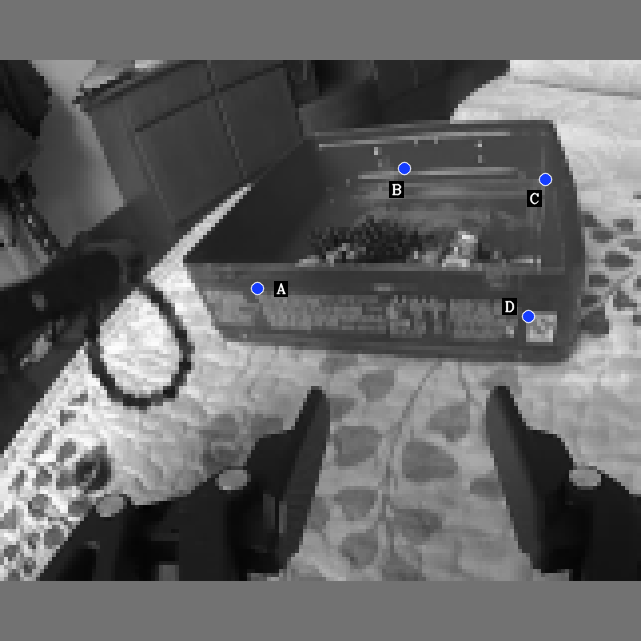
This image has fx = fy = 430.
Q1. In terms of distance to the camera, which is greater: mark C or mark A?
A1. mark C

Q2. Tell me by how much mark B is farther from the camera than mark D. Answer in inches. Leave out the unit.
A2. 8.0

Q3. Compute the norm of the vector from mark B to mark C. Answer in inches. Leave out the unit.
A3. 5.4

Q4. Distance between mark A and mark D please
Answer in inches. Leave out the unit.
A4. 6.0

